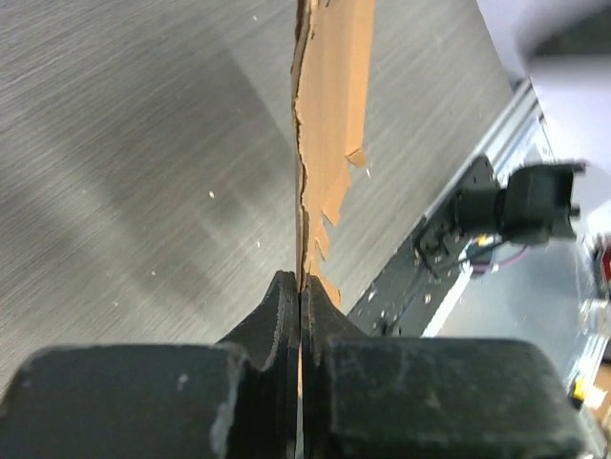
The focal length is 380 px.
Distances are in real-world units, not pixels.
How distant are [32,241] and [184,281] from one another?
10.8 cm

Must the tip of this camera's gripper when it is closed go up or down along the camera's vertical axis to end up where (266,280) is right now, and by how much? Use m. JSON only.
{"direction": "down", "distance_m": 0.028}

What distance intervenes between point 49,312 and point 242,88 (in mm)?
236

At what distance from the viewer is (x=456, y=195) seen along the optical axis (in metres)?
0.502

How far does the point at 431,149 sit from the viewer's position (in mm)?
492

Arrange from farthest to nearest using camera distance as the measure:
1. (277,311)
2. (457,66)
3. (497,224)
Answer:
(457,66) → (497,224) → (277,311)

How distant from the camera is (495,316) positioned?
573mm

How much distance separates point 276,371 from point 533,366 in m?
0.026

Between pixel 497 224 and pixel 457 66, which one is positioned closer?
pixel 497 224

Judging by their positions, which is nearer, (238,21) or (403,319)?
(238,21)

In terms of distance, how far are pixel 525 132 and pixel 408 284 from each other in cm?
37.9

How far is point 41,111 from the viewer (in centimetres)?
25.4

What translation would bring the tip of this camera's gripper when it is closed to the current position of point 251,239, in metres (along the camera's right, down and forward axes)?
(-0.047, -0.011, 0.194)

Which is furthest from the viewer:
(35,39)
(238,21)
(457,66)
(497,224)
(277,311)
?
(457,66)

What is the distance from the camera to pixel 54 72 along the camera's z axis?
25.9cm

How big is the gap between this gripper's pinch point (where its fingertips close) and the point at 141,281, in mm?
189

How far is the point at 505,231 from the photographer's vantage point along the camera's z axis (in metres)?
0.431

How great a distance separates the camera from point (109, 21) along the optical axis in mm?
278

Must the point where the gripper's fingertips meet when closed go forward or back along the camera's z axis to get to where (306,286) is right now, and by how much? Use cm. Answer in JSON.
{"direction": "back", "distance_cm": 3.1}

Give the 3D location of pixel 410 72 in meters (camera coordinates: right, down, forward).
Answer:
(0.130, -0.200, 0.469)

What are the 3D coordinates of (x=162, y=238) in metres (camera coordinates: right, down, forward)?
(-0.115, 0.006, 0.299)

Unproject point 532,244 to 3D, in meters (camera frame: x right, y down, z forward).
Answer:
(0.253, 0.014, 0.416)

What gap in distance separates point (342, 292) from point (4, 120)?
317mm

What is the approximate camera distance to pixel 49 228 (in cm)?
25.6

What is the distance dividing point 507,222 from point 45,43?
455 mm

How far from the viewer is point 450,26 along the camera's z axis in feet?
1.699

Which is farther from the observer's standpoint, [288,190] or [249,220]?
[288,190]
